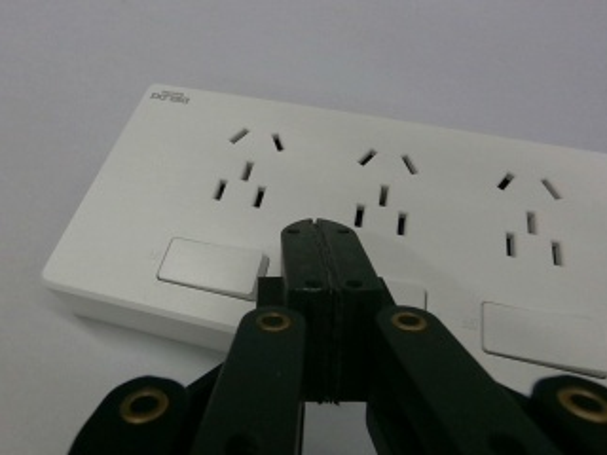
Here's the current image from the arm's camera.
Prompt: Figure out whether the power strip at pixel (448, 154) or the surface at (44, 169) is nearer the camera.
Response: The power strip at pixel (448, 154)

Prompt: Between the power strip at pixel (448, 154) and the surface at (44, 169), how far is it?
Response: 6.0 inches

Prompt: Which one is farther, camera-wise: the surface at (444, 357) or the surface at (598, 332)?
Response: The surface at (598, 332)

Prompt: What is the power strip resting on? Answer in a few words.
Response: A plain, pale surface

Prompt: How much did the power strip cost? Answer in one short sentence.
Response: The photo can't show what the power strip cost.

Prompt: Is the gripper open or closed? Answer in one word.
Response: Closed

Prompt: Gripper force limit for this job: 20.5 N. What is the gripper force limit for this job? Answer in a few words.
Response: 20.5 N

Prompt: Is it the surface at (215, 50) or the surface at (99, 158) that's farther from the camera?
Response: The surface at (215, 50)

